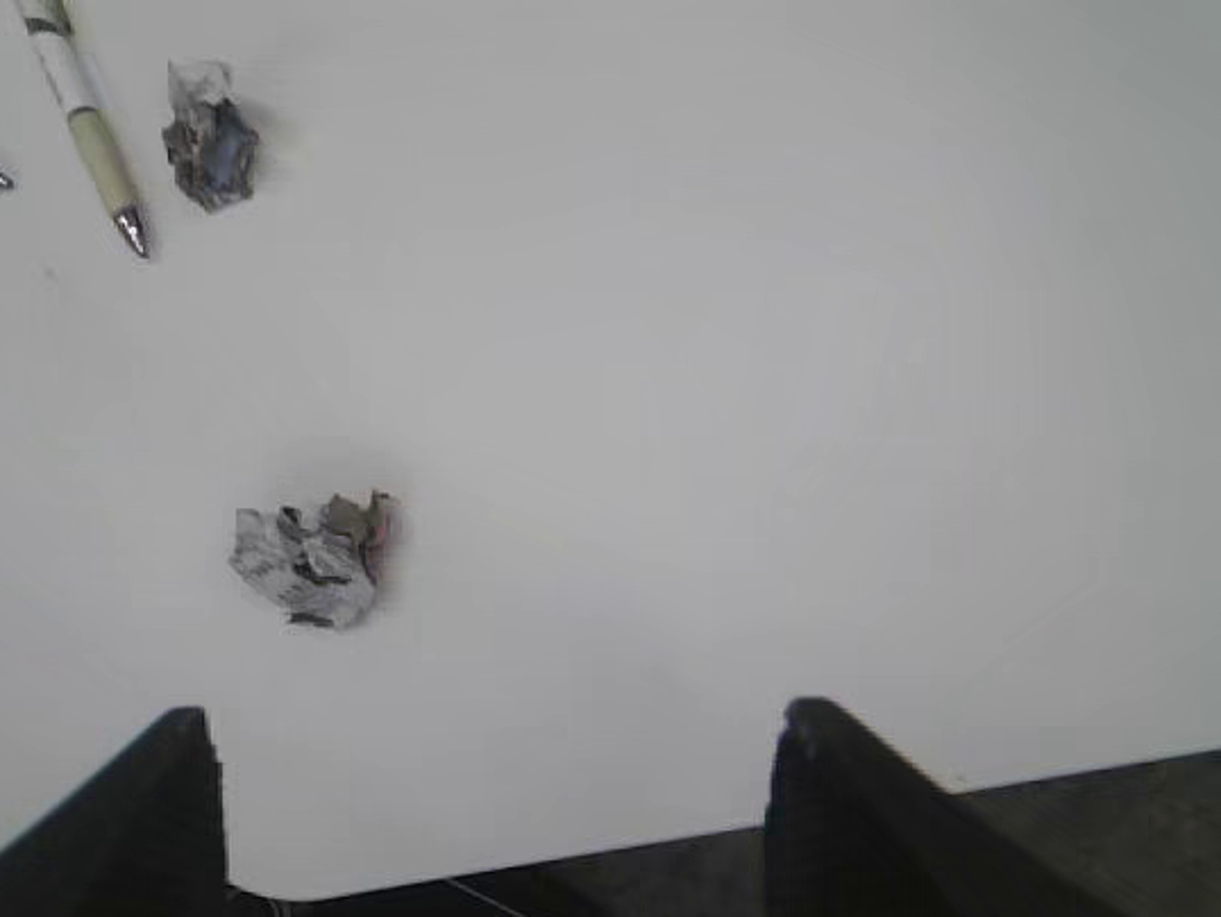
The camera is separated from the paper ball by thirty-four centimetres.
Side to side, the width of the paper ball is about five centimetres.
